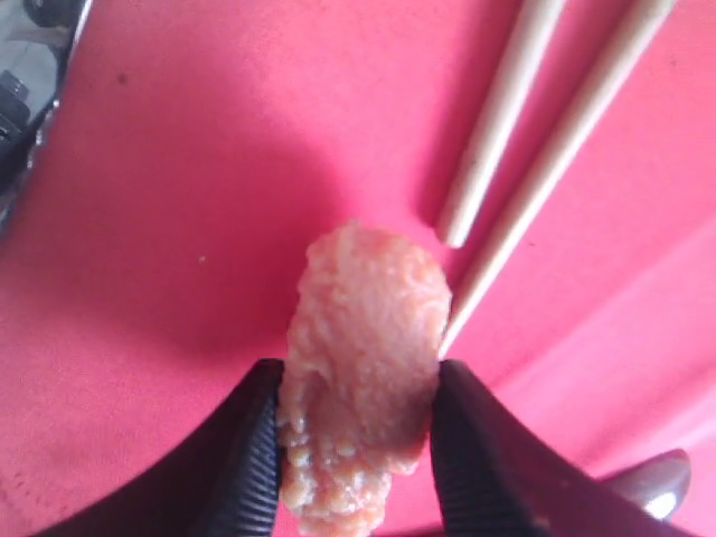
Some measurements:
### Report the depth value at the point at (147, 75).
92 mm

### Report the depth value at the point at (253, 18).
91 mm

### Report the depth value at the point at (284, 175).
107 mm

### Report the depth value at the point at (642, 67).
112 mm

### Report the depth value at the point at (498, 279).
132 mm

